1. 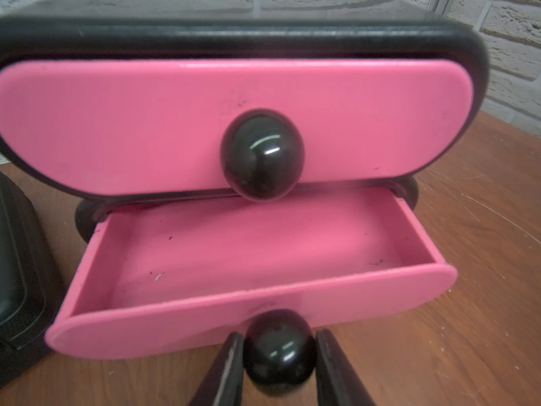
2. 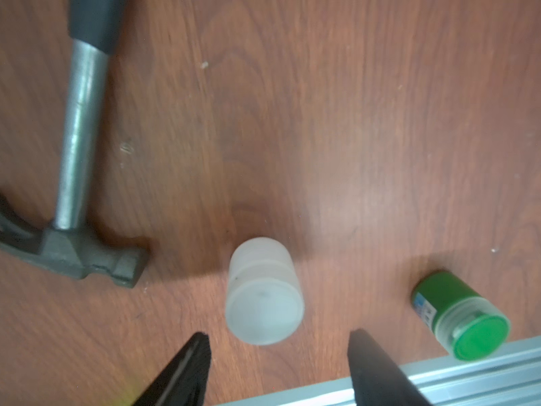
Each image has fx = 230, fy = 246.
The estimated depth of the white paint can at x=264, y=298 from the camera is 0.089 metres.
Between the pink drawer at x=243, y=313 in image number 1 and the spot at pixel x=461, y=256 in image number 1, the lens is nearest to the pink drawer at x=243, y=313 in image number 1.
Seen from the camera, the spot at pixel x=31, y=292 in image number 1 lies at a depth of 0.156 metres.
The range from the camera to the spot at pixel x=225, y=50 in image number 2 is 0.086 metres.
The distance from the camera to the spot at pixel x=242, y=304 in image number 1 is 0.089 metres.
